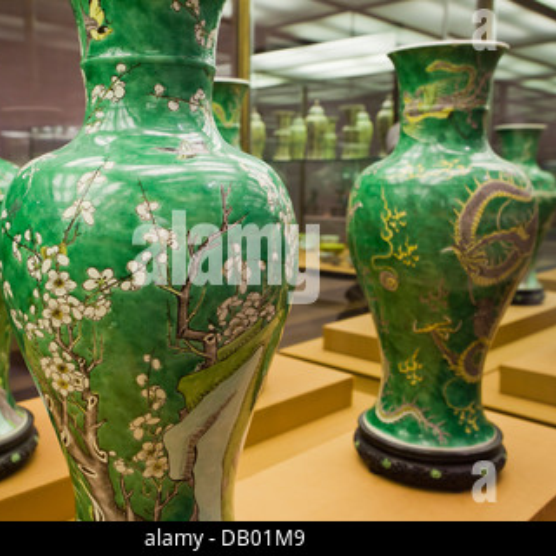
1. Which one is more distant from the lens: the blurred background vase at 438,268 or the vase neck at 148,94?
It would be the blurred background vase.
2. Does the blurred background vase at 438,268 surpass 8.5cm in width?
Yes.
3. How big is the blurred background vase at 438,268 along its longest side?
My estimate is 48.0cm.
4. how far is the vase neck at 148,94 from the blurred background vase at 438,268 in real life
39.9cm or so.
